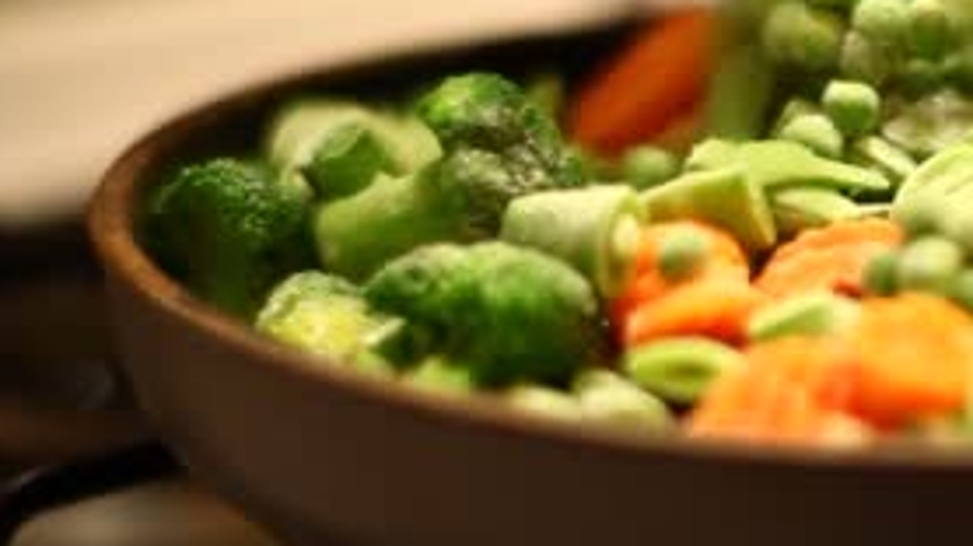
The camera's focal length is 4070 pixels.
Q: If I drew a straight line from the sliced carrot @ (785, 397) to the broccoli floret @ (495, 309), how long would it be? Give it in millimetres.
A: It's about 47 millimetres.
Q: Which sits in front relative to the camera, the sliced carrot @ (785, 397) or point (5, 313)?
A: The sliced carrot @ (785, 397) sits closer.
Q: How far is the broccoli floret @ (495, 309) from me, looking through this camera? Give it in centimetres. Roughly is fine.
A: Its depth is about 59 centimetres.
